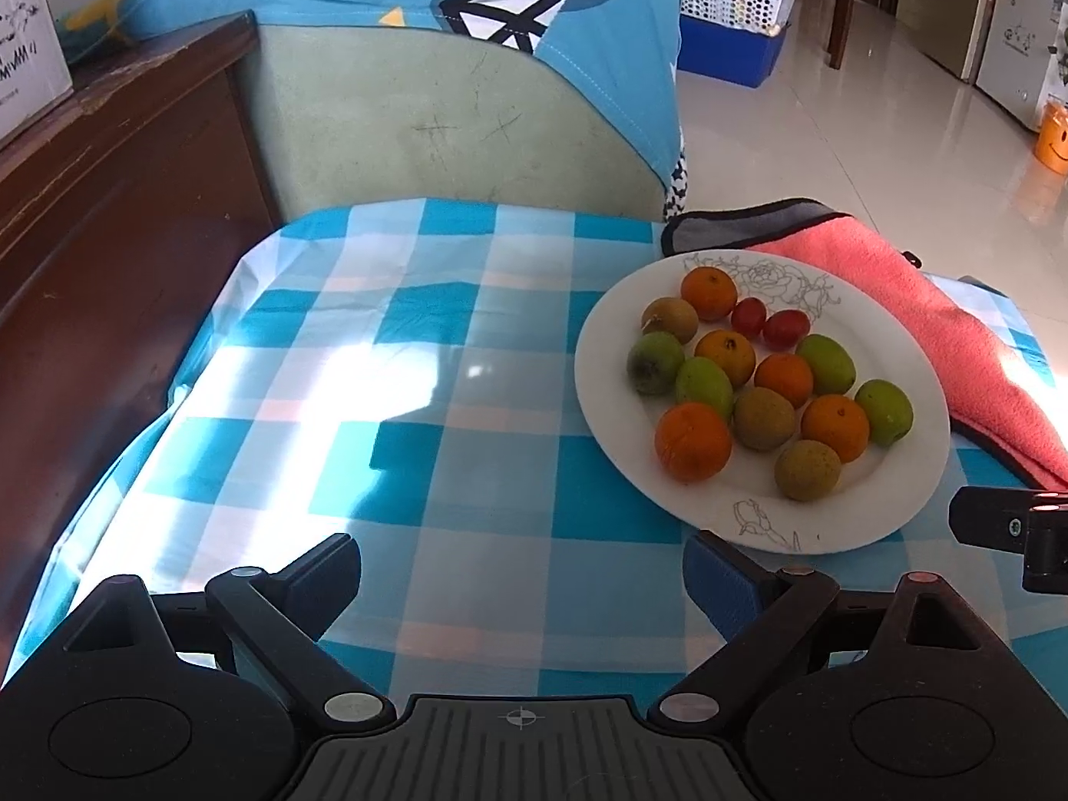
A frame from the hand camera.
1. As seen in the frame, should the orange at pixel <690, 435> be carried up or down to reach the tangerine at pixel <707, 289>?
up
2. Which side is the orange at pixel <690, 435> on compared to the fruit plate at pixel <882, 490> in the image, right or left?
left
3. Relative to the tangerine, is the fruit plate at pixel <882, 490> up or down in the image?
down
